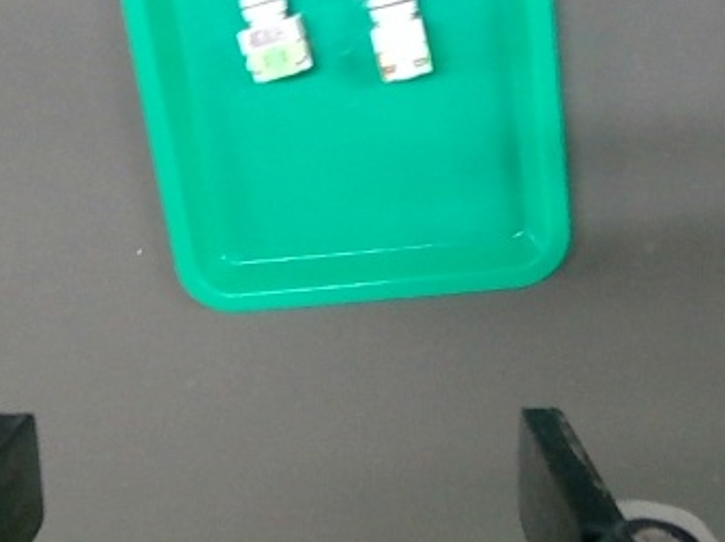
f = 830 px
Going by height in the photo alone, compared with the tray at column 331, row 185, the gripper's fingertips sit lower.
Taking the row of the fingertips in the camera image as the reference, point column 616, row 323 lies above it.
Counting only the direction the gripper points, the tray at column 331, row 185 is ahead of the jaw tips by 0.408 m.
